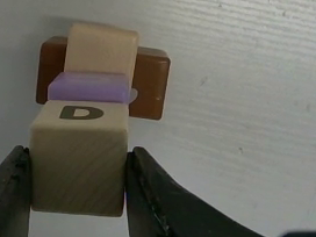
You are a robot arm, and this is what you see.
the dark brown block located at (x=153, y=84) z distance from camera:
21.0 centimeters
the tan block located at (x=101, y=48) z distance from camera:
18.9 centimeters
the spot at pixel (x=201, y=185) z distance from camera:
25.5 centimeters
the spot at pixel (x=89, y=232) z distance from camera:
26.0 centimeters
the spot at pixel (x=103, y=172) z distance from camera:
14.0 centimeters
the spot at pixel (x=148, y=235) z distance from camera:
10.1 centimeters
